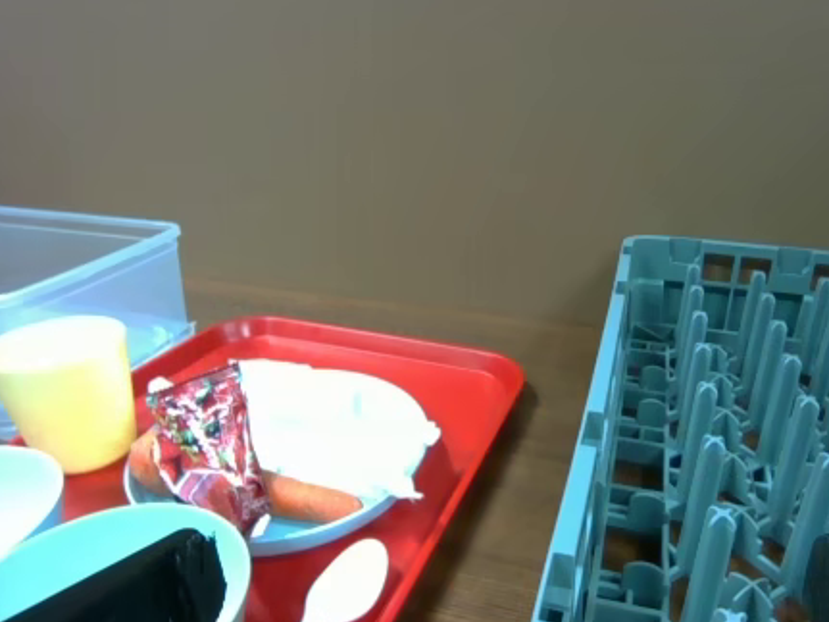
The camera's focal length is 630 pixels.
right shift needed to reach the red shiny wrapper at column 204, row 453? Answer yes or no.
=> no
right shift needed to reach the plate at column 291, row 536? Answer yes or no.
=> no
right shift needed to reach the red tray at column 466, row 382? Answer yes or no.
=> no
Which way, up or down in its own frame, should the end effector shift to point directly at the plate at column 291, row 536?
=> down
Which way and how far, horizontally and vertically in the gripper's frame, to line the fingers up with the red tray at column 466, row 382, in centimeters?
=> left: 3.8; down: 18.2
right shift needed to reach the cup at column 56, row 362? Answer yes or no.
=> no
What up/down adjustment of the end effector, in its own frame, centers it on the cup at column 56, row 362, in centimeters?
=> down: 9.7
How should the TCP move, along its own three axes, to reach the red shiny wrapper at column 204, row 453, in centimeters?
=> left: 17.6; down: 13.9; forward: 22.3
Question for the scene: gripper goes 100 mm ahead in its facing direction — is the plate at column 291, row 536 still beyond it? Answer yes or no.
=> yes
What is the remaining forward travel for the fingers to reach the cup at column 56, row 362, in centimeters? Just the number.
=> 25.4
